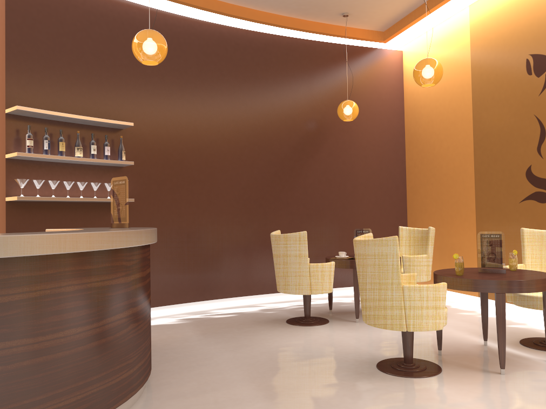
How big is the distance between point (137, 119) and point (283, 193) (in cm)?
226

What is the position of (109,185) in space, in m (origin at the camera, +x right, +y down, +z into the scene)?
(-1.82, -0.21, 5.34)

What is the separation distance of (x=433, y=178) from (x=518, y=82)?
1860mm

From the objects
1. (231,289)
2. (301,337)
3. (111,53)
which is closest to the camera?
(301,337)

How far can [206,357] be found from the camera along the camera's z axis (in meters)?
4.01

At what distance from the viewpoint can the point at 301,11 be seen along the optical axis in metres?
6.58

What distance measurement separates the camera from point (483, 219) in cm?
602

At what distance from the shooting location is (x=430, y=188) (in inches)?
276

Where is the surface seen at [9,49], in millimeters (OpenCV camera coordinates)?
(-2621, -1539, 4761)

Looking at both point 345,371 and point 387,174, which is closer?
point 345,371

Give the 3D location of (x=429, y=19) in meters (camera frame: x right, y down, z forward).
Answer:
(2.17, -2.57, 6.64)

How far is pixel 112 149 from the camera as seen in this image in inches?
218

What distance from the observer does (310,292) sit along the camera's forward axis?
16.5 feet

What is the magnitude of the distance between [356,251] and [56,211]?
3278 mm

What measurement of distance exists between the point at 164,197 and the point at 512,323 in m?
4.19

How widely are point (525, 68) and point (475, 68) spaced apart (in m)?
0.81

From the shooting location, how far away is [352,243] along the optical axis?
725 cm

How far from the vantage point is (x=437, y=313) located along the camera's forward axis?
10.9 ft

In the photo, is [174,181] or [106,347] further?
[174,181]

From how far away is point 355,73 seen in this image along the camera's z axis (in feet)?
24.2

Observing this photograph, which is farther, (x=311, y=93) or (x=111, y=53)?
(x=311, y=93)

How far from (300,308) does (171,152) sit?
2560 mm

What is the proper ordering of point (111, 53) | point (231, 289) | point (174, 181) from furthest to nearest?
point (231, 289) → point (174, 181) → point (111, 53)
